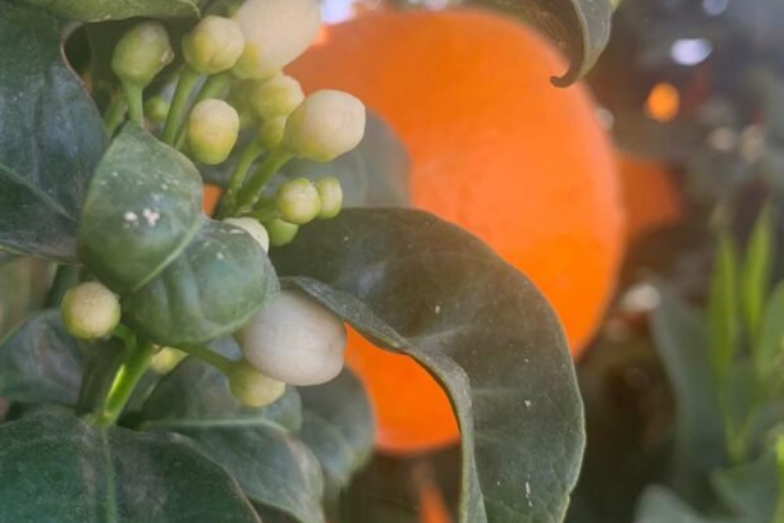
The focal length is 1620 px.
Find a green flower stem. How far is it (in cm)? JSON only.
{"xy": [124, 384], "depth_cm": 20.0}
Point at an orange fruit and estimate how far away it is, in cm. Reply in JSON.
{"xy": [481, 174], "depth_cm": 28.3}
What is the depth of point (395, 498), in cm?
36.7
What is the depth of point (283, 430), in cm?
22.6
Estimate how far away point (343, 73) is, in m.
0.28
